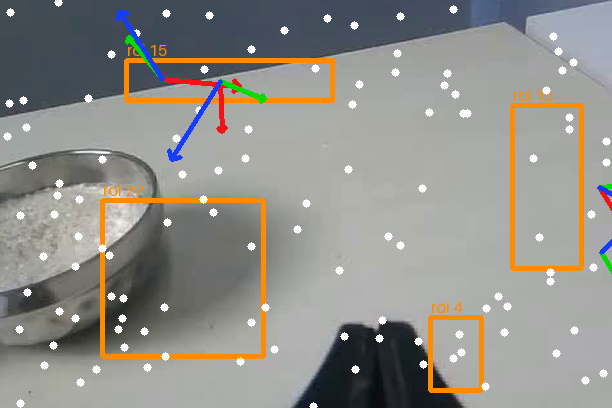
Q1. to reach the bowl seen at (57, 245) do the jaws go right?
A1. no

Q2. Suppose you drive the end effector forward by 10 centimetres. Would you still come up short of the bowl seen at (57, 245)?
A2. yes

